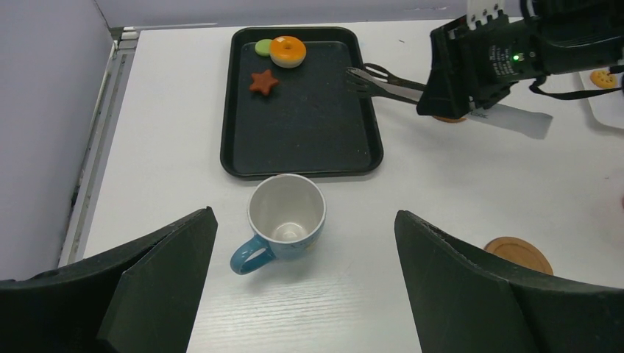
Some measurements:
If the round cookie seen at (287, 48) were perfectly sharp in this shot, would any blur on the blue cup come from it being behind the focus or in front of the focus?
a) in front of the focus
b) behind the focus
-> a)
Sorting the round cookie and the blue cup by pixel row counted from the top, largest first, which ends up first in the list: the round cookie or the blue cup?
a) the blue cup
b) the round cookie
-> a)
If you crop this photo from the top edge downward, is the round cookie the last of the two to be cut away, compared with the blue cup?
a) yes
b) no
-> b)
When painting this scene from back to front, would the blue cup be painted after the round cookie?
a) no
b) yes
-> b)
